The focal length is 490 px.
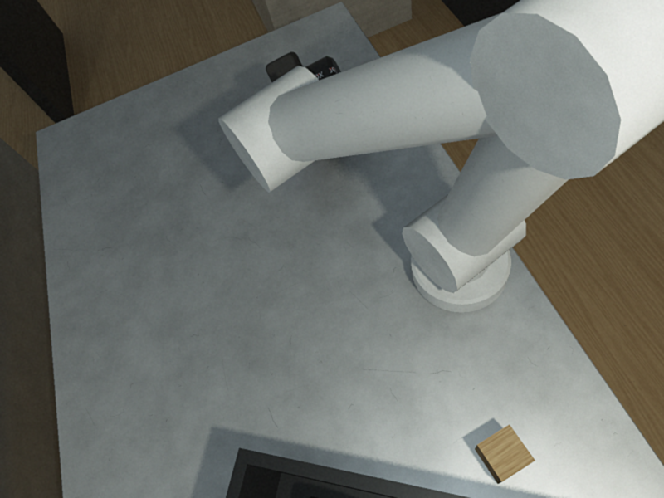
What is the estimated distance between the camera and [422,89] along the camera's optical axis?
312mm

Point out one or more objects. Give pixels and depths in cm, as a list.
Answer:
- block (504, 454): 49.3 cm

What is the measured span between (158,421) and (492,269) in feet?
1.515

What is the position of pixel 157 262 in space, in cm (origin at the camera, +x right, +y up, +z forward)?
(-26.5, -2.1, 73.6)

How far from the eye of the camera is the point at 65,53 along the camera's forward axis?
84.54 inches

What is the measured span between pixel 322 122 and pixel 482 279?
0.990 feet

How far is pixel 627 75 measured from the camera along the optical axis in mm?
203

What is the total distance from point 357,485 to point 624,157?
1342mm

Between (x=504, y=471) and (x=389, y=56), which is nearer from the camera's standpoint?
(x=389, y=56)

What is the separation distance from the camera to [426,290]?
0.601m

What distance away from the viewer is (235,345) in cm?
64.8

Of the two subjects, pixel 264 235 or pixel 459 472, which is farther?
pixel 264 235

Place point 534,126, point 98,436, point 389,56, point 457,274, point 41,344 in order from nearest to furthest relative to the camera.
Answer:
point 534,126 → point 389,56 → point 457,274 → point 98,436 → point 41,344

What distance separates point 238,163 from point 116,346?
13.28 inches

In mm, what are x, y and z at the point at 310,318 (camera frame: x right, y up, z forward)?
(-29, -92, 647)

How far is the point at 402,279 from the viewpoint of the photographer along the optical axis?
648 mm

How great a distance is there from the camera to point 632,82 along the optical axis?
8.07 inches

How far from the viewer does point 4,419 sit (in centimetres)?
64.6
